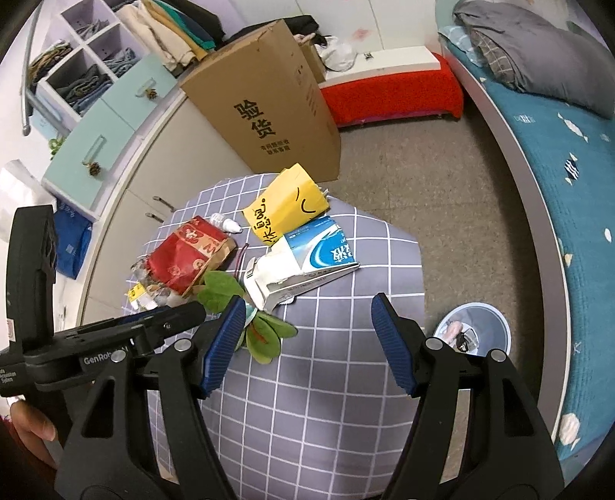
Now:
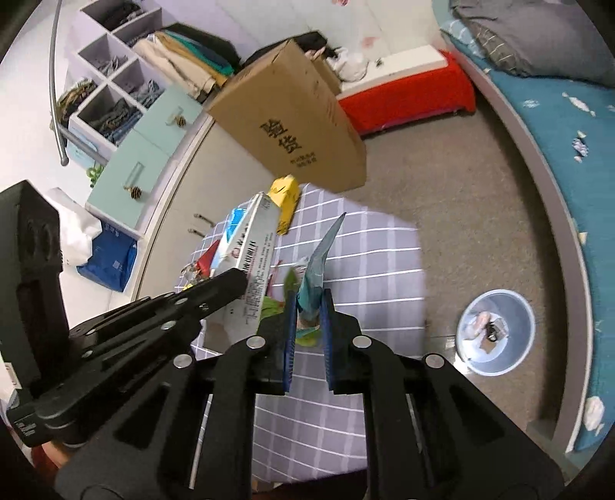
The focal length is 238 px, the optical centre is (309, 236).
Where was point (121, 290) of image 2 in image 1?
[74, 278]
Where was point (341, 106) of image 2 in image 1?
[323, 95]
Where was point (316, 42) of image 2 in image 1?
[306, 26]
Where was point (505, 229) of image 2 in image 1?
[480, 239]
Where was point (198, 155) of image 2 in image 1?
[165, 132]
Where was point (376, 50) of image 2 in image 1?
[367, 43]
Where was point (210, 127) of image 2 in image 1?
[182, 102]
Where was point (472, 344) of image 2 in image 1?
hidden
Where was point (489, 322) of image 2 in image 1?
[460, 332]
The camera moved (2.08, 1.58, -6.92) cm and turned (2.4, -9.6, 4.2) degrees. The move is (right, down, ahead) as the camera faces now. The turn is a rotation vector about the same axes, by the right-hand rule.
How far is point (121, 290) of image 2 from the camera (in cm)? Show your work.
In image 1: (74, 278)
Lens distortion: too large to triangulate
Estimated depth ≈ 71.5 cm
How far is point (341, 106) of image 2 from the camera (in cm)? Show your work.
In image 1: (323, 95)
Lens distortion: too large to triangulate
Estimated depth ≈ 119.8 cm
